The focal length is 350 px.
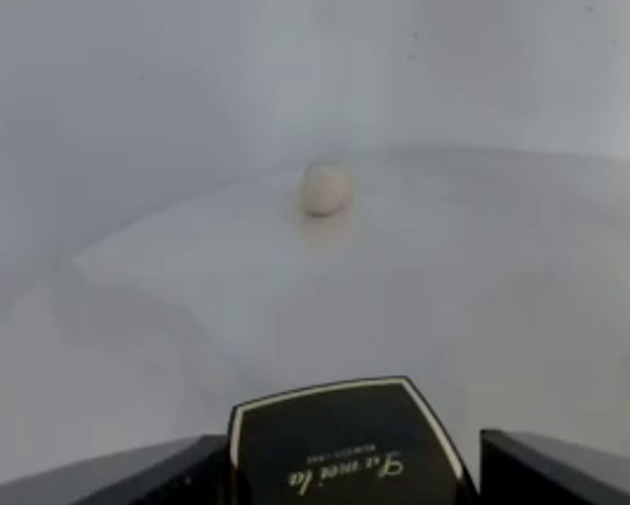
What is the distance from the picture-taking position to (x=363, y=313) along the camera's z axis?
180 mm

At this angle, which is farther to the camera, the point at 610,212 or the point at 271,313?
the point at 610,212

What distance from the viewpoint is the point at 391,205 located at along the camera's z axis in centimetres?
27.8

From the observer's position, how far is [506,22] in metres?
0.35

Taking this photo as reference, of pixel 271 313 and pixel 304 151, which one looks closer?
pixel 271 313

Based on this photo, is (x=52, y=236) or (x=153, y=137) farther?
(x=52, y=236)

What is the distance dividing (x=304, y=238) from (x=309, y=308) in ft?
0.23

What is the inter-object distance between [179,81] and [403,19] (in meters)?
0.27

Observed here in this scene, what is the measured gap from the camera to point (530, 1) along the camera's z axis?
33.2cm

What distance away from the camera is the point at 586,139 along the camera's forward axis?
41.5 cm

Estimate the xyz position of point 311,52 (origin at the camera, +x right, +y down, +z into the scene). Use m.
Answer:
(-0.007, -0.228, 0.375)

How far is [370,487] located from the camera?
87mm

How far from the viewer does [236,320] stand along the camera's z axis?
178 millimetres

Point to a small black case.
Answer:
(349, 494)

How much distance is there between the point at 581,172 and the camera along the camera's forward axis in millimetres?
357

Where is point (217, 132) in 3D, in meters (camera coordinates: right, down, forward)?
(-0.121, -0.147, 0.421)

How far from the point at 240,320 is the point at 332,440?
0.09 m

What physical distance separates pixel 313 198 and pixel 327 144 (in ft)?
0.64
